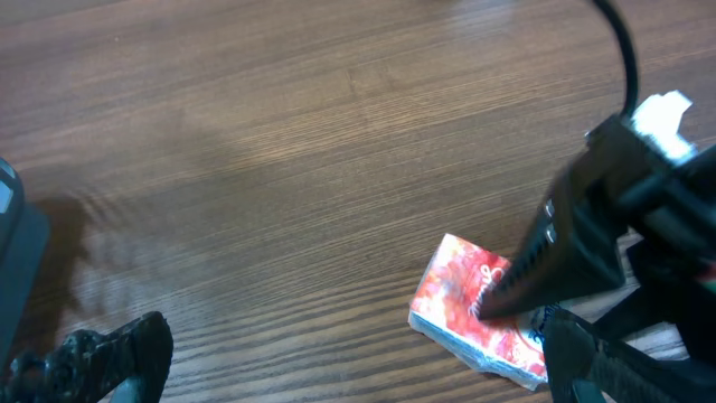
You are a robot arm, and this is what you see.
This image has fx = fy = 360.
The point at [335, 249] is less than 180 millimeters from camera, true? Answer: no
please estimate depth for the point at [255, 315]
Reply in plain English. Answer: The distance between the lens and the point at [255, 315] is 221 millimeters.
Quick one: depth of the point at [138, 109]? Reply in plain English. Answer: Looking through the camera, the point at [138, 109] is about 354 millimeters away.
